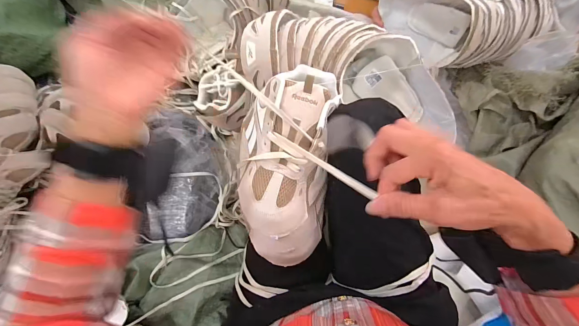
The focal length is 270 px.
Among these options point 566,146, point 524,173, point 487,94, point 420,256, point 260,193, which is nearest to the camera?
point 260,193

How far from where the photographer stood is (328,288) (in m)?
0.404

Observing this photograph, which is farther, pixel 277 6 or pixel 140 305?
pixel 277 6

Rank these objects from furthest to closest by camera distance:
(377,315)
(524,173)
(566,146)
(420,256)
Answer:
1. (524,173)
2. (566,146)
3. (420,256)
4. (377,315)

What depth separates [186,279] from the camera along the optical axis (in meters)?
0.649

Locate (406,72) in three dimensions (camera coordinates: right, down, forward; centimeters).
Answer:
(19.7, -15.2, 45.1)

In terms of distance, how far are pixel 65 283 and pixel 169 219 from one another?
1.416ft

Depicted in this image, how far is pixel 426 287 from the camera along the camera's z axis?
0.398m

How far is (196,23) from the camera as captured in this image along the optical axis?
76.0cm

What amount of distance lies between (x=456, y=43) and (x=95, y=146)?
809 millimetres

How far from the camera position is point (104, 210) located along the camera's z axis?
10.33 inches

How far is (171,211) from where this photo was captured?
66.4 centimetres

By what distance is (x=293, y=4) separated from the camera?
772mm

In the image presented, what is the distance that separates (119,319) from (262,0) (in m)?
0.824

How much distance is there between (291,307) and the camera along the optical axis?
1.244ft

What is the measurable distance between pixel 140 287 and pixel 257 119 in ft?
1.732

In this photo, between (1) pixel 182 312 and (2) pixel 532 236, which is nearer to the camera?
(2) pixel 532 236

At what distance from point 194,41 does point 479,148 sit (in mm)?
841

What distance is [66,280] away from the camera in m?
0.241

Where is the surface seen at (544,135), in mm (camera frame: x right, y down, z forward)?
(619, -66, 651)

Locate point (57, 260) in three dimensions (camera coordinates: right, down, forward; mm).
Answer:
(-204, 86, 235)

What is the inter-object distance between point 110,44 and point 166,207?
0.484 m
